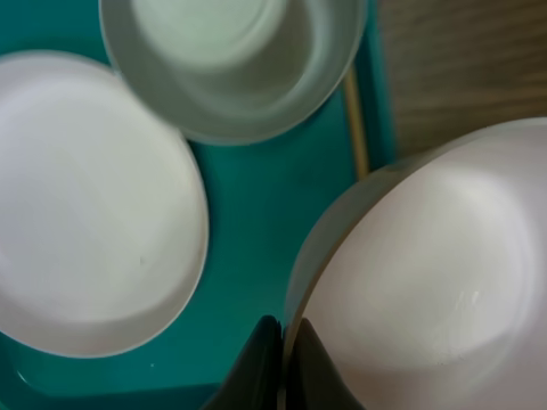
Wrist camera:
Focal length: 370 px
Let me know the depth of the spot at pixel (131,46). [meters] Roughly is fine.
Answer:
0.19 m
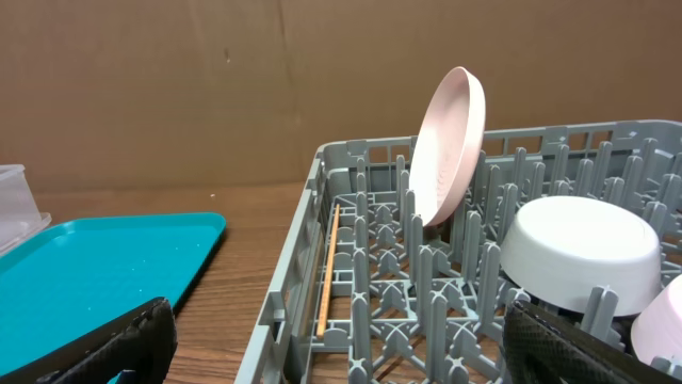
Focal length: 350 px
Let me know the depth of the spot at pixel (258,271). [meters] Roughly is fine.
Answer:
0.42 m
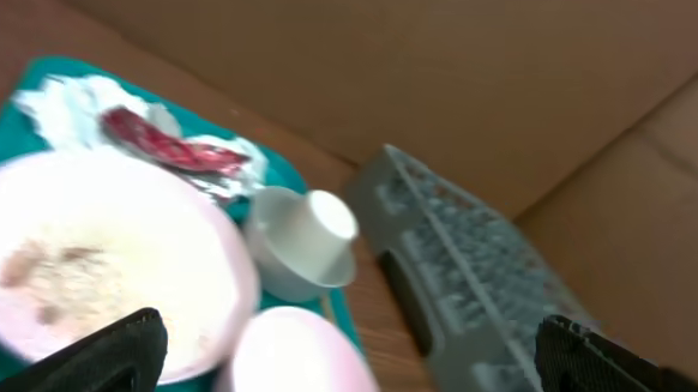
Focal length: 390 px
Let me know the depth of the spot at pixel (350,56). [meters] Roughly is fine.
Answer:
0.61 m
